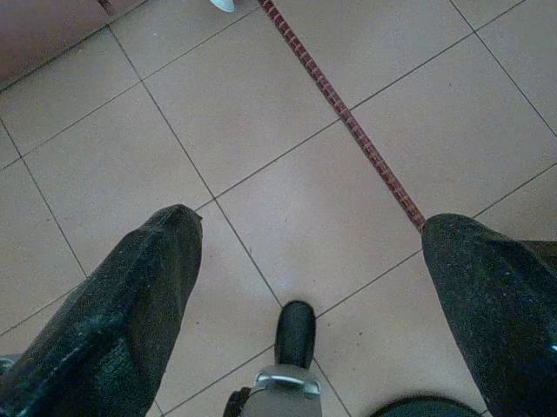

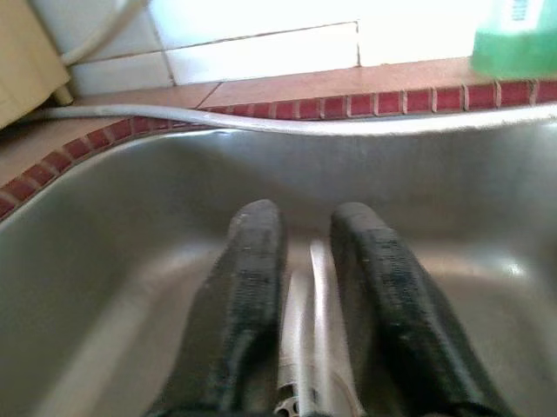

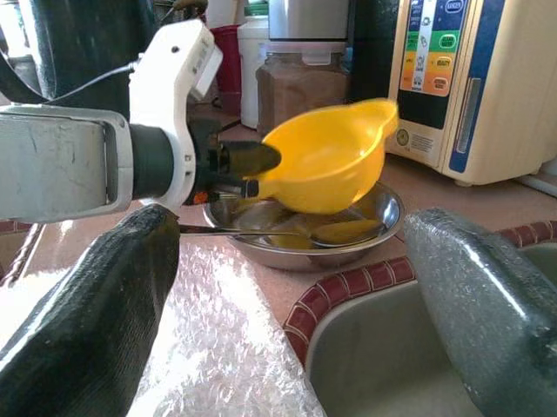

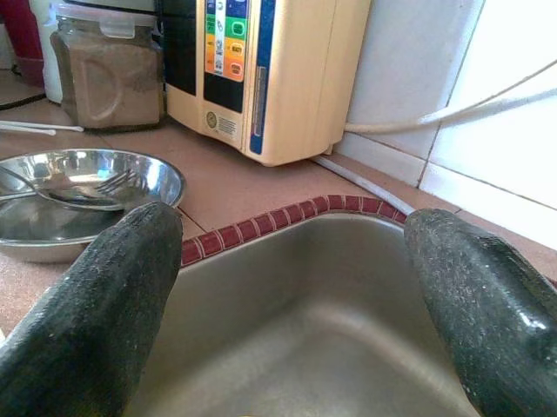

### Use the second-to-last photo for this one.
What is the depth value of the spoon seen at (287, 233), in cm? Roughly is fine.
Estimated at 26 cm.

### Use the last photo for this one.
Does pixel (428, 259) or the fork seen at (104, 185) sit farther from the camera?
The fork seen at (104, 185), it's more distant.

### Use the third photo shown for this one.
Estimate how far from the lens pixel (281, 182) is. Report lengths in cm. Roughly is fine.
Estimated at 26 cm.

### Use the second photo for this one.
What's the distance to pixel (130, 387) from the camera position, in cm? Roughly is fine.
Its depth is about 28 cm.

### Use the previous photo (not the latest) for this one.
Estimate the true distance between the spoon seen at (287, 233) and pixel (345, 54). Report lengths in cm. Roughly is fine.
Just about 32 cm.

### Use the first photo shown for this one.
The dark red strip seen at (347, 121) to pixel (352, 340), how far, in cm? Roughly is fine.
It's about 43 cm.

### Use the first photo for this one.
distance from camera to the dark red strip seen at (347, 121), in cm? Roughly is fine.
Approximately 70 cm.

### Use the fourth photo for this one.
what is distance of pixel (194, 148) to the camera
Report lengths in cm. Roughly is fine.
That's 44 cm.

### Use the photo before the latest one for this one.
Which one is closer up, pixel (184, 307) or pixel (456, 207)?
Pixel (184, 307) is closer to the camera.

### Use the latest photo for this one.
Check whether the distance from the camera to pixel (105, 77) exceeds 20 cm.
Yep

